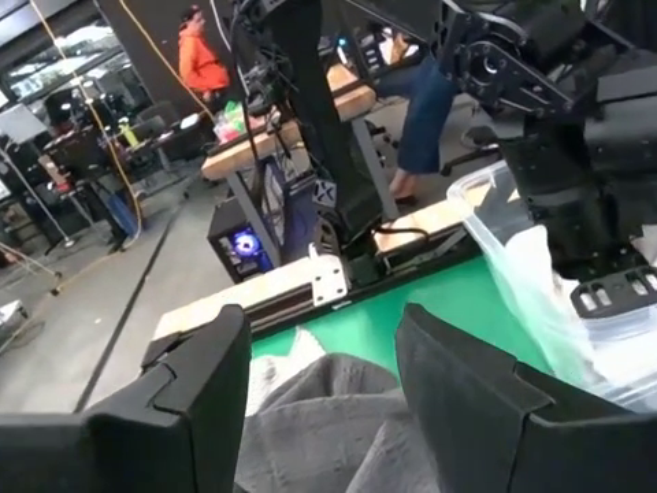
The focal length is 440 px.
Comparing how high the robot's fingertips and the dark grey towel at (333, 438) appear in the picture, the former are higher.
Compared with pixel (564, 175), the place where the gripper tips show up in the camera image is lower.
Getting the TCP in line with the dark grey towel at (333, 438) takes 1 inch to the right and 7 inches down.
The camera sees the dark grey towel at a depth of 12 inches.
